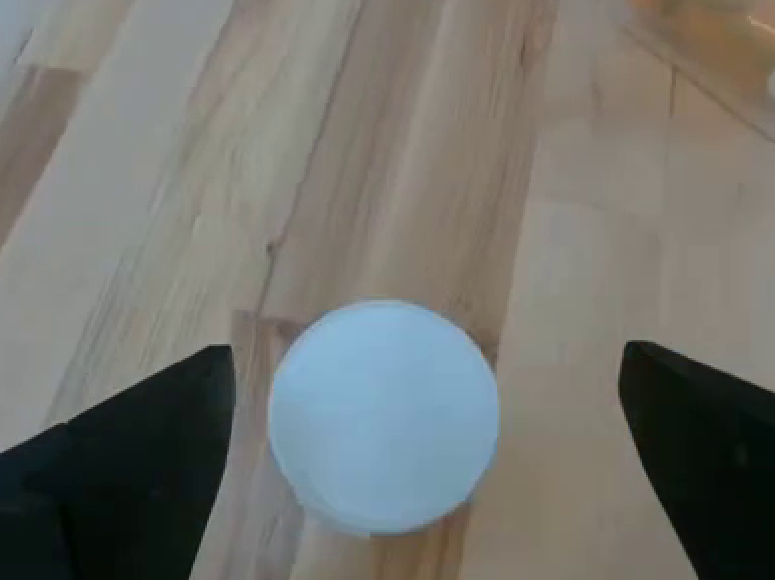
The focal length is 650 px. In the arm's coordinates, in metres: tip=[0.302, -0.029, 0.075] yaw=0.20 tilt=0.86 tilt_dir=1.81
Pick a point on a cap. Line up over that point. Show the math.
Cap: pixel (384, 418)
Spot straight below the gripper: (431, 405)
Error right in the image ~ -0.010 m
Error up in the image ~ -0.002 m
Image right, in the arm's axes = (cos(yaw), sin(yaw)) = (cos(0.20), sin(0.20)) = (0.980, 0.199)
Image up, in the arm's axes = (-sin(yaw), cos(yaw)) = (-0.199, 0.980)
Move = error right * image right + error up * image up = -0.010 * (0.980, 0.199) + (-0.002) * (-0.199, 0.980) = (-0.009, -0.004) m
Goal = tip + move = (0.302, -0.029) + (-0.009, -0.004) = (0.293, -0.033) m
Distance to move = sqrt((-0.009)**2 + (-0.004)**2) = 0.010 m
Lined up already (within 0.02 m)? 0.010 < 0.02, so yes
